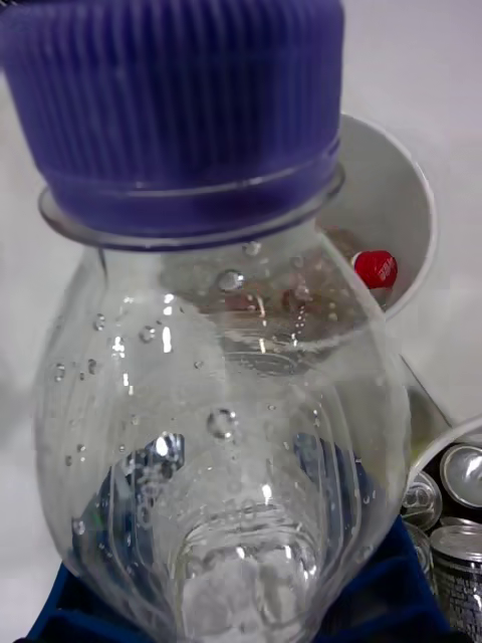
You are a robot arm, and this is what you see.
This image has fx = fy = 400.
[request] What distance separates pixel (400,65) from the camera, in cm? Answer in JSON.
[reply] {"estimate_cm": 60.8}
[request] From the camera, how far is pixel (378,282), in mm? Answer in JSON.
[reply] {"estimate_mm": 318}
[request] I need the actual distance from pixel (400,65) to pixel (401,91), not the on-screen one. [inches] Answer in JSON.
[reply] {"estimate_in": 2.1}
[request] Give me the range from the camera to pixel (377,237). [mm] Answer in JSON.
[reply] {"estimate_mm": 360}
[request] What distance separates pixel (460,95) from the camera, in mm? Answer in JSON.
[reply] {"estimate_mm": 584}
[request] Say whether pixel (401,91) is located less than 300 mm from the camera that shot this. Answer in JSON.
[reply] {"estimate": false}
